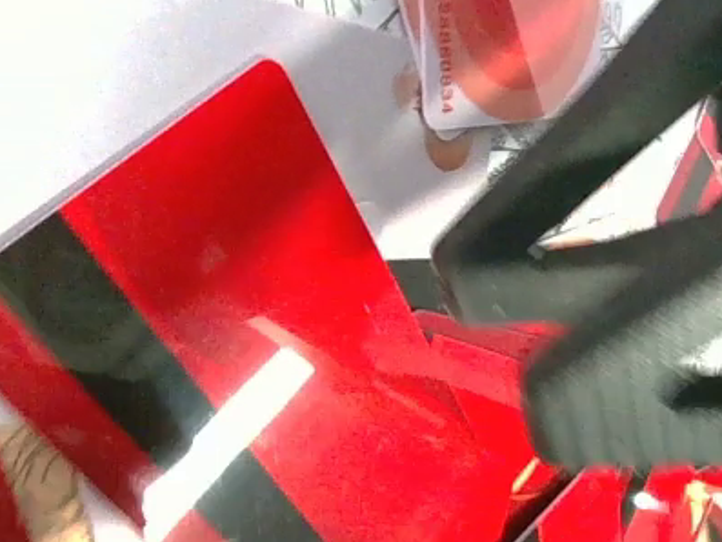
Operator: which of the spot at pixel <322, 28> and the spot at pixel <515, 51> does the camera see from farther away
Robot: The spot at pixel <515, 51>
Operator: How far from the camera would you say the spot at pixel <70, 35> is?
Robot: About 93mm
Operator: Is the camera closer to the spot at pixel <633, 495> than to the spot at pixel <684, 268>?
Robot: No
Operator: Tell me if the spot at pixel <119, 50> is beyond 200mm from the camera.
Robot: No
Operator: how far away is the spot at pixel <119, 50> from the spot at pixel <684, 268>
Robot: About 68mm
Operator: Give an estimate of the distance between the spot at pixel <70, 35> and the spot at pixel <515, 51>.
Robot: About 81mm
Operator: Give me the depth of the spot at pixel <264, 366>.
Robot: About 116mm
